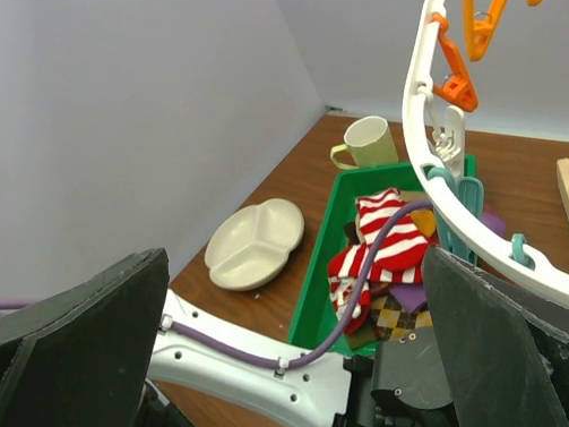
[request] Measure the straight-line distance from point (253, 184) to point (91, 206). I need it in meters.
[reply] 0.377
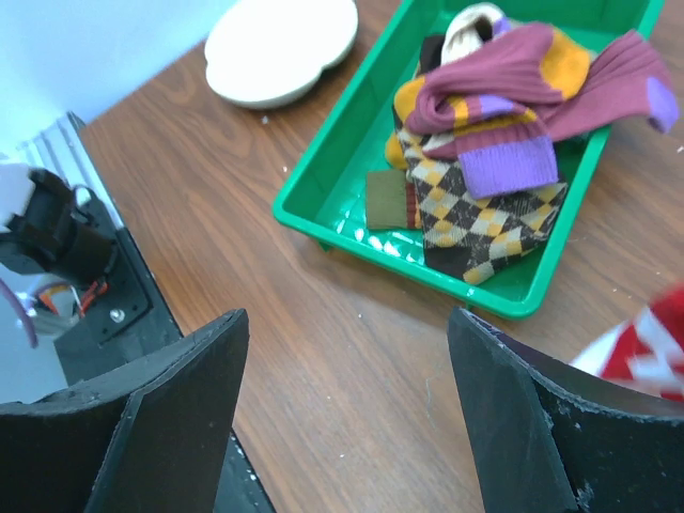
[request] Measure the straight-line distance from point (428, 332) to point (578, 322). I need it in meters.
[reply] 0.124
